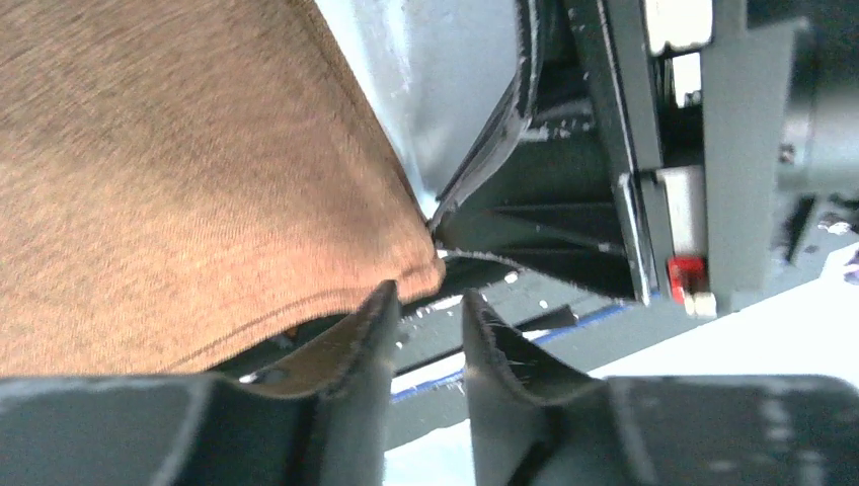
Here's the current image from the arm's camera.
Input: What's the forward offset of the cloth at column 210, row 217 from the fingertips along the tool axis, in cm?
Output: 2.3 cm
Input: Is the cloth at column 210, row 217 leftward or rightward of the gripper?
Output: left
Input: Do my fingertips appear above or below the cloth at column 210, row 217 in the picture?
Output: below
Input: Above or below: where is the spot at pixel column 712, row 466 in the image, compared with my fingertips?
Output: below
